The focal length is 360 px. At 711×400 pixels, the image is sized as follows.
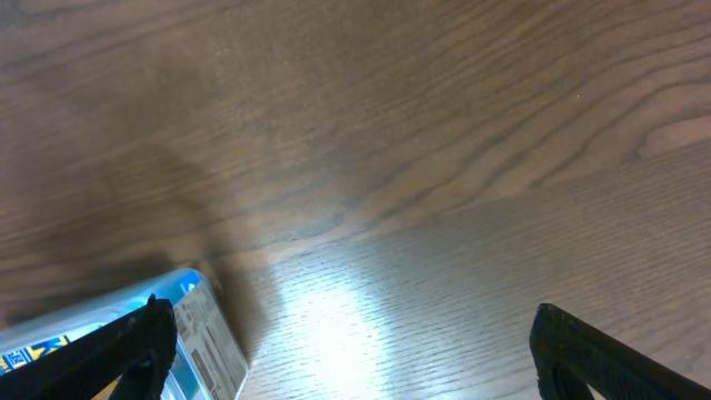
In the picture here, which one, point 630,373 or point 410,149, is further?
point 410,149

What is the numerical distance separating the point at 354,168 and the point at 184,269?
0.517 ft

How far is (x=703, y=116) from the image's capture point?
24.7 centimetres

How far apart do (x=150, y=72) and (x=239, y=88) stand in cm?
6.9

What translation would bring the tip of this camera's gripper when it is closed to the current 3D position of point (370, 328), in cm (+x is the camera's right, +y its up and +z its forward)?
(1.5, -7.2, 20.0)

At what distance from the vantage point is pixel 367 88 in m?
0.26

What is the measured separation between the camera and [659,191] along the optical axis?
10.18 inches

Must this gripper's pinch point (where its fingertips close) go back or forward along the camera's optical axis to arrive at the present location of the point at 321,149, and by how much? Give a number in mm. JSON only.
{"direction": "forward", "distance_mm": 175}

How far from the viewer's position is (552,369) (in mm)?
86

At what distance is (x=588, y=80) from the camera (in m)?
0.25

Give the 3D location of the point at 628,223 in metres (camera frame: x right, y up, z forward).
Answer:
(0.204, -0.019, 0.264)

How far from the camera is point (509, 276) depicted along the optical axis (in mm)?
278

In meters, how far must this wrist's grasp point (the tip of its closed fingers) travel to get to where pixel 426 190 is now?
0.19

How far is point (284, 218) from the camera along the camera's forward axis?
282 mm

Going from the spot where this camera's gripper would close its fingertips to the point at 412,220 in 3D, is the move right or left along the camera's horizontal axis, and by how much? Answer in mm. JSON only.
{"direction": "right", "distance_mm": 46}

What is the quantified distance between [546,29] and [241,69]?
8.46 inches

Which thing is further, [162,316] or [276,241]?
[276,241]

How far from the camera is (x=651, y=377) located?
0.198 feet

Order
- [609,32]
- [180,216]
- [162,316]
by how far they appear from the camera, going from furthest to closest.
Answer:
[180,216] > [609,32] > [162,316]

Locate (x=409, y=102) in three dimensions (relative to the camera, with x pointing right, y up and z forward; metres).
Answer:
(0.041, 0.069, 0.259)

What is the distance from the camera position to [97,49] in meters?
0.27

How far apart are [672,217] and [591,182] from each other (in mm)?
65

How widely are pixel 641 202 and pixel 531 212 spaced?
78 millimetres

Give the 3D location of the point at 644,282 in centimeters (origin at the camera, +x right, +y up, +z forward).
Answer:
(22.3, -6.4, 27.2)

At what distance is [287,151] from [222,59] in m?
0.08

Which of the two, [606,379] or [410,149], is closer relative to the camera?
[606,379]

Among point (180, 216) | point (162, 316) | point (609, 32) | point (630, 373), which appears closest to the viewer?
point (630, 373)
